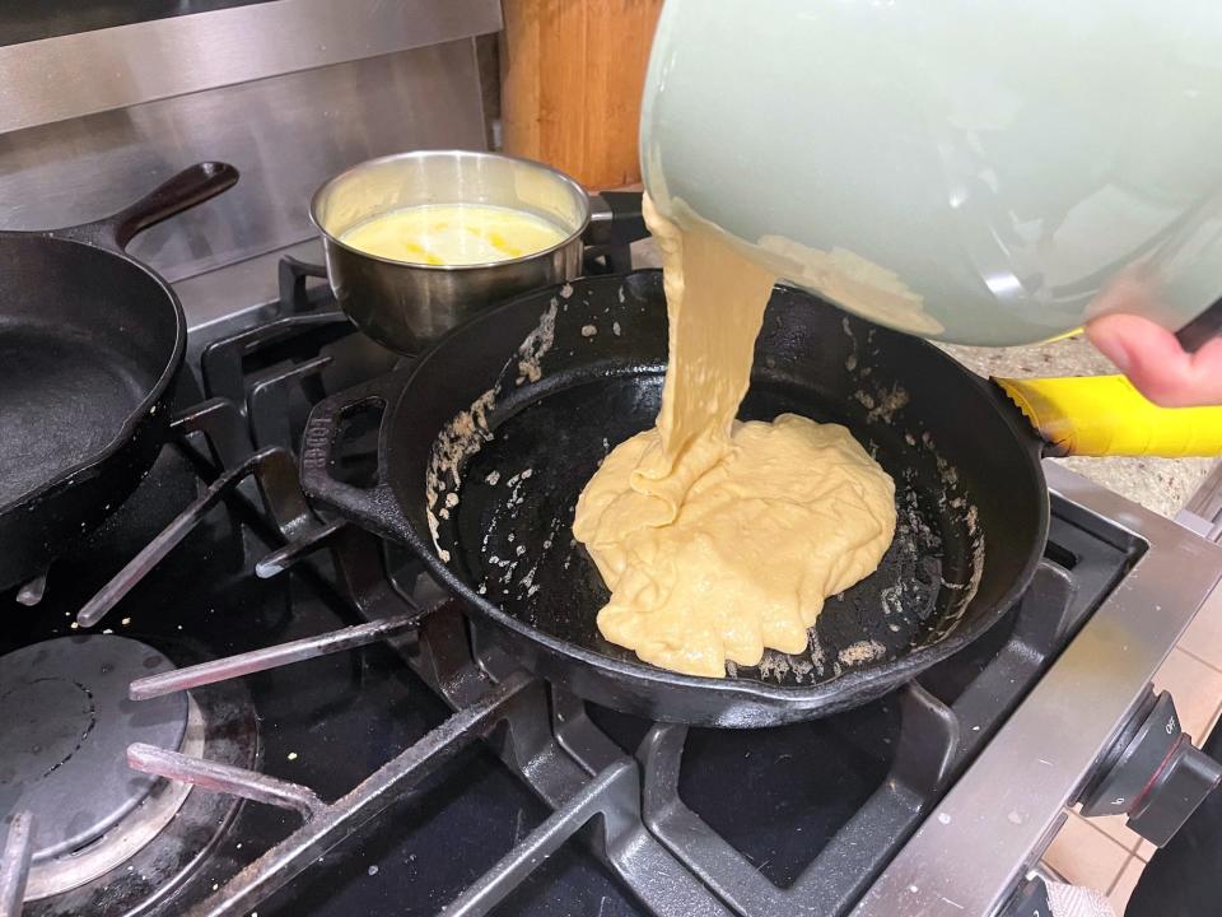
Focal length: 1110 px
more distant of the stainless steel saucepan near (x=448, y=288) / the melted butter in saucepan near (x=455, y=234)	The melted butter in saucepan
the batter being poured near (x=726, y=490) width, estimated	148 millimetres
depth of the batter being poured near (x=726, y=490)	564 millimetres
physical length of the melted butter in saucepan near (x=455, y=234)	132 millimetres
